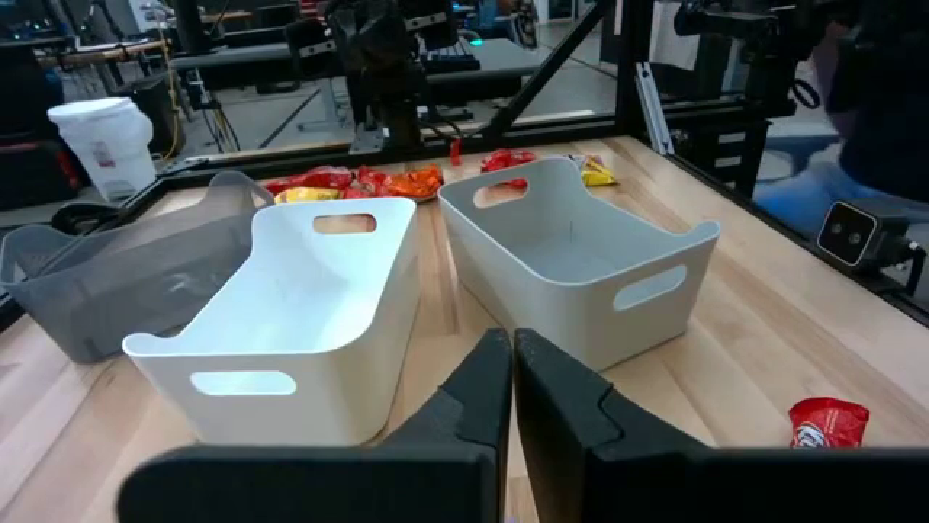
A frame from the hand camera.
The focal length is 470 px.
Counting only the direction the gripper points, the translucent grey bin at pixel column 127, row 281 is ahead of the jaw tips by 23 centimeters.
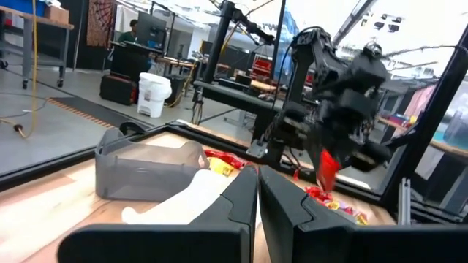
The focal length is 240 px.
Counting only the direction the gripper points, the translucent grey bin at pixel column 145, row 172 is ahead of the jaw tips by 25 centimeters.
